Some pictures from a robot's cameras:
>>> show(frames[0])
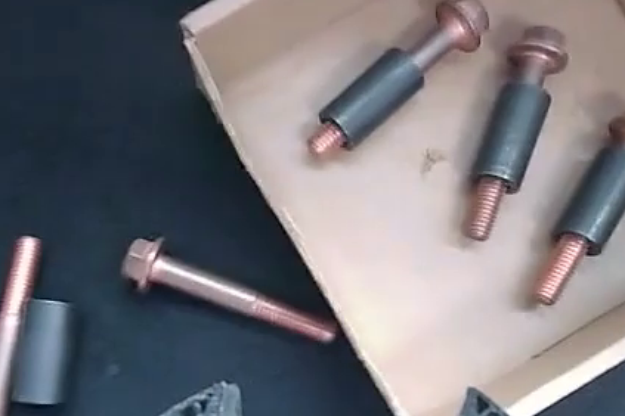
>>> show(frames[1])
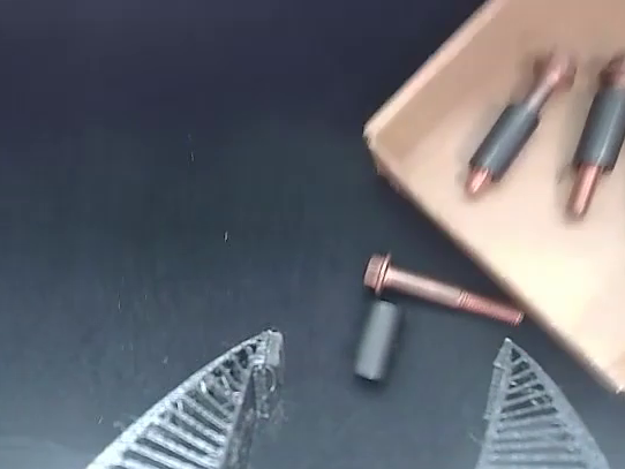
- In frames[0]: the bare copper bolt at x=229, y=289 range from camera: 22.7 centimeters.
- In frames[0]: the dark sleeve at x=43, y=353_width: 1.6 centimeters.
